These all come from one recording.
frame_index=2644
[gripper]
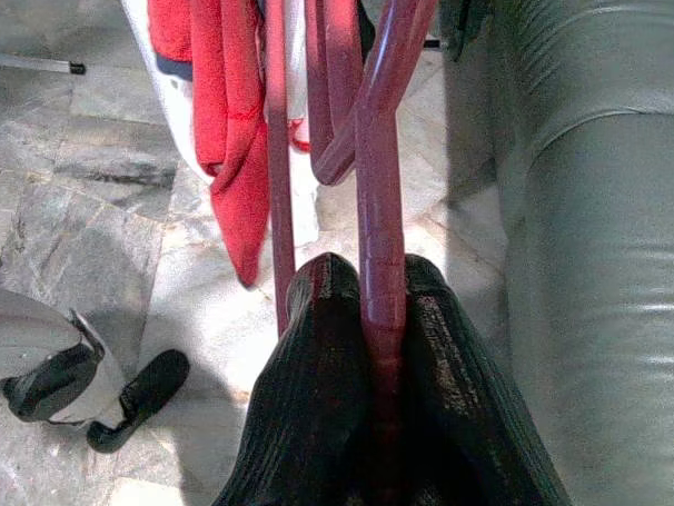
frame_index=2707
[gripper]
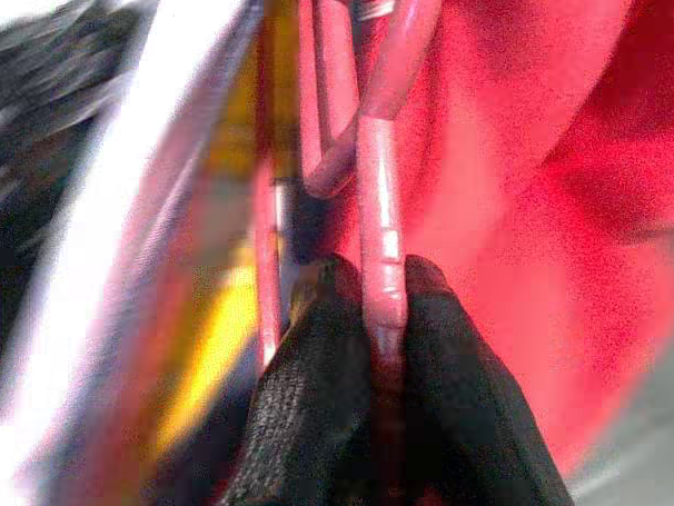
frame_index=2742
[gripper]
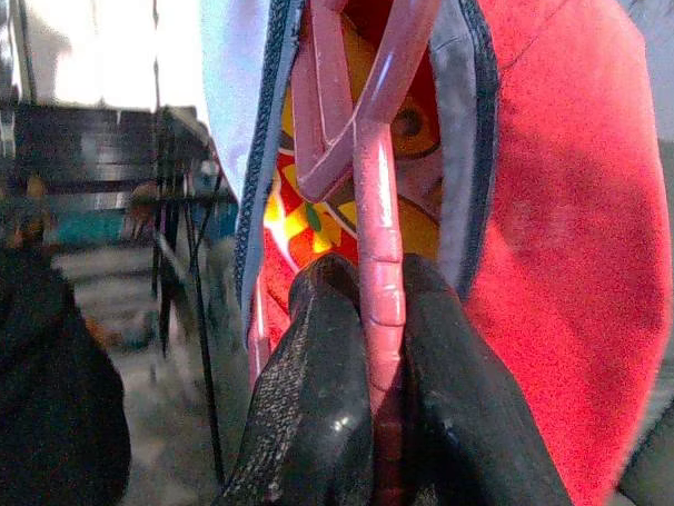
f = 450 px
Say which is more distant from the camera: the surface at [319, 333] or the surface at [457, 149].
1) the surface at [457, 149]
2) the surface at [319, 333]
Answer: 1)
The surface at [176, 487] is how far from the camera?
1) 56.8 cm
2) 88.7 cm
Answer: 2)
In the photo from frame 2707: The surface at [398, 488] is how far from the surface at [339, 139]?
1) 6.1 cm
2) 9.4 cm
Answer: 1)
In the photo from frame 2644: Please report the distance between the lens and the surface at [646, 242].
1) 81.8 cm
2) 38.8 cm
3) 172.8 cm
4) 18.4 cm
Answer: 2)
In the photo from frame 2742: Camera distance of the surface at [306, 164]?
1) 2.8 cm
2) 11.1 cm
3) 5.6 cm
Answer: 2)
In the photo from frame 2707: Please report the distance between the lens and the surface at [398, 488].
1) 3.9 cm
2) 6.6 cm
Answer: 2)
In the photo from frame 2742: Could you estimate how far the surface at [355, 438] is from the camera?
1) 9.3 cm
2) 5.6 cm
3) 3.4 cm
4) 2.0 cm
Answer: 2)
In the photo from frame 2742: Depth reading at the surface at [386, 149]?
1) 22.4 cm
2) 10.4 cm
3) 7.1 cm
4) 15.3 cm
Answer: 3)
